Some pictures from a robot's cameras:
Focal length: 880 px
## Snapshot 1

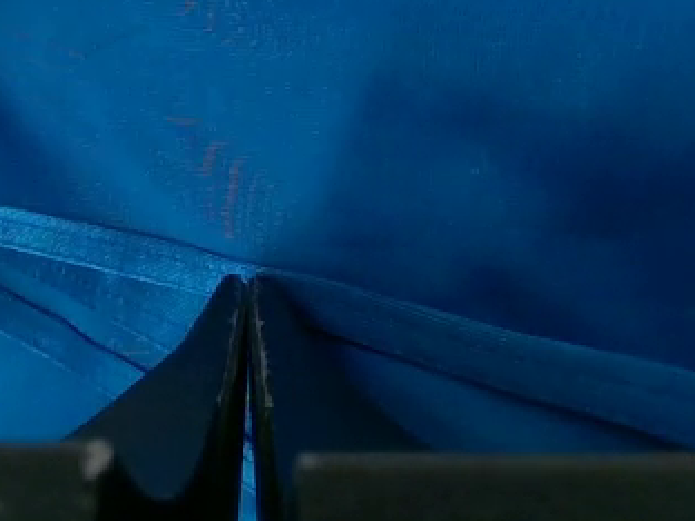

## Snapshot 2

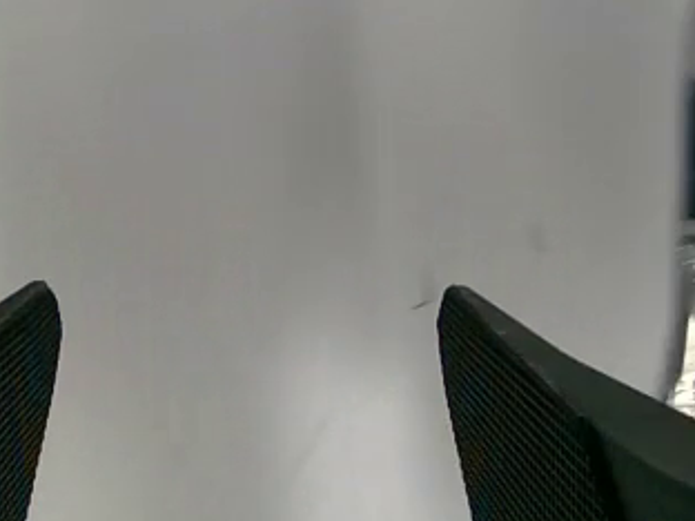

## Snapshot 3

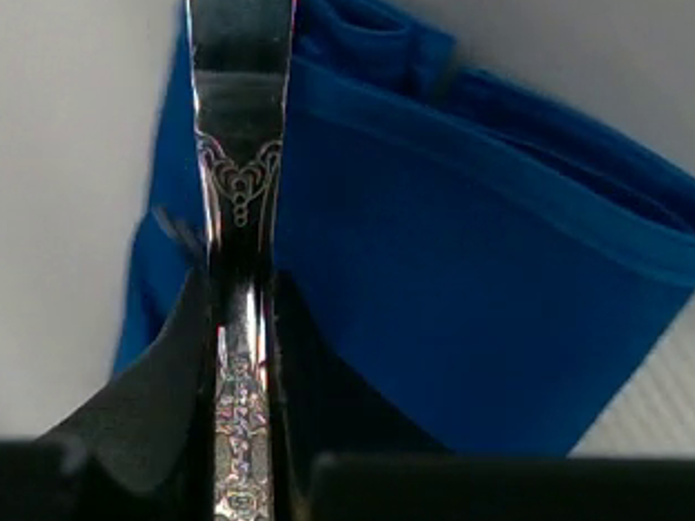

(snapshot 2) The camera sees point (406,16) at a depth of 31.2 cm.
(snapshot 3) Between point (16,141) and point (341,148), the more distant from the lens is point (16,141).
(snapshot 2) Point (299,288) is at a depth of 31.5 cm.
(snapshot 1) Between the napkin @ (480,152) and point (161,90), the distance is 6.3 cm.
